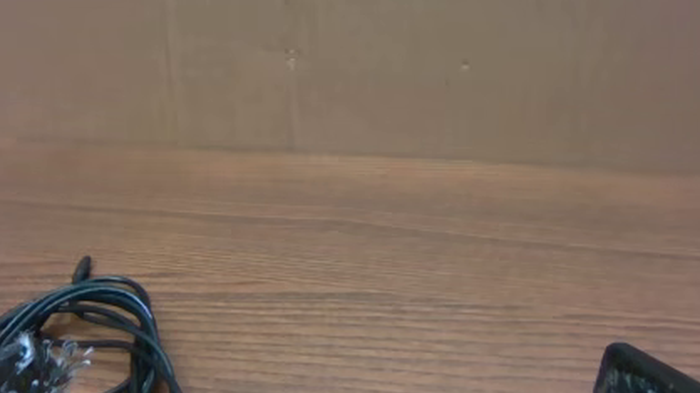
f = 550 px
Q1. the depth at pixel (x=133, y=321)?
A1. Estimated at 38.4 cm.

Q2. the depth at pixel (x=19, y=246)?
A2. Estimated at 47.6 cm.

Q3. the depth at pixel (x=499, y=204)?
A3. Estimated at 53.4 cm.

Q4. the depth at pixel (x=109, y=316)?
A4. Estimated at 37.2 cm.

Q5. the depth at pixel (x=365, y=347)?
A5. Estimated at 36.4 cm.

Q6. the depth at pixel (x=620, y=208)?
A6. Estimated at 52.9 cm.

